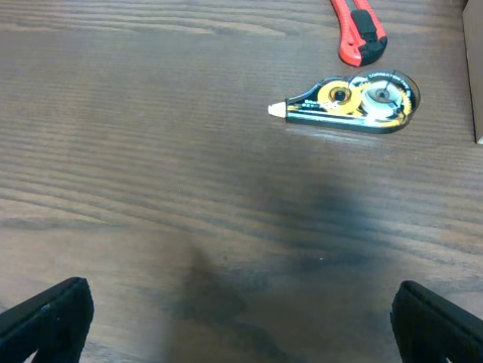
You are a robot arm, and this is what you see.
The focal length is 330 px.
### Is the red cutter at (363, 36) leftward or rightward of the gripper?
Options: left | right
right

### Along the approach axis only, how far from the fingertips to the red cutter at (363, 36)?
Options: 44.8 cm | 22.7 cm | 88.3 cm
22.7 cm

